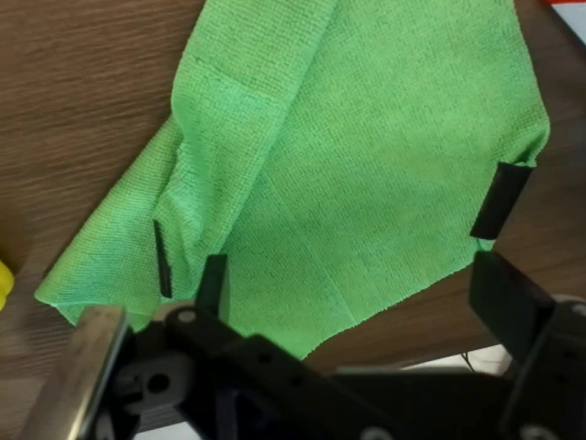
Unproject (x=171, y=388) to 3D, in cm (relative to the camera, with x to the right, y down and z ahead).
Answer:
(-3.1, 4.3, 11.4)

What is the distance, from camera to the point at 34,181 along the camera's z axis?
238 mm

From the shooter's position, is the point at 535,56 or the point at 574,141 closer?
the point at 535,56

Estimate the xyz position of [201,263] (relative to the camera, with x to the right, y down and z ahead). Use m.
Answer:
(-0.053, 0.025, 0.257)

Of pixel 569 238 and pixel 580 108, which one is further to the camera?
pixel 569 238

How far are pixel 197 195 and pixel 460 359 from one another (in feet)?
0.80

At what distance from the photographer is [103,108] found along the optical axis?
22.7 centimetres

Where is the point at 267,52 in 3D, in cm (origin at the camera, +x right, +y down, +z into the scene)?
(-1.2, -8.0, 21.5)

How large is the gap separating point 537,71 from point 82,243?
27.1 cm

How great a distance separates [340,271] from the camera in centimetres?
29.1

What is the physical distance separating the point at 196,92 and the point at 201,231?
0.249 feet

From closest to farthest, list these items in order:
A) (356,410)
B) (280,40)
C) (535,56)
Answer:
(356,410), (280,40), (535,56)

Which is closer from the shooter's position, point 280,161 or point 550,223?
point 280,161

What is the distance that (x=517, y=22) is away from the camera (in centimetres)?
23.6

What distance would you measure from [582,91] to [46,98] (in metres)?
0.29

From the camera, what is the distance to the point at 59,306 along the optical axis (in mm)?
265

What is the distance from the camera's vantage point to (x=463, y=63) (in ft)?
0.79

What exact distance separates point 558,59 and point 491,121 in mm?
46

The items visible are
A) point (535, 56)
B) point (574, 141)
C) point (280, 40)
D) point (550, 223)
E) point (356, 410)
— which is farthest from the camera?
point (550, 223)

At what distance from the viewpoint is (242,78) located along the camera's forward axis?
0.22m

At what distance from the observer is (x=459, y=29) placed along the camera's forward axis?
9.21 inches

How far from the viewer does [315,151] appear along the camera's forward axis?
253 millimetres

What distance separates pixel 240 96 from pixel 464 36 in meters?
0.12
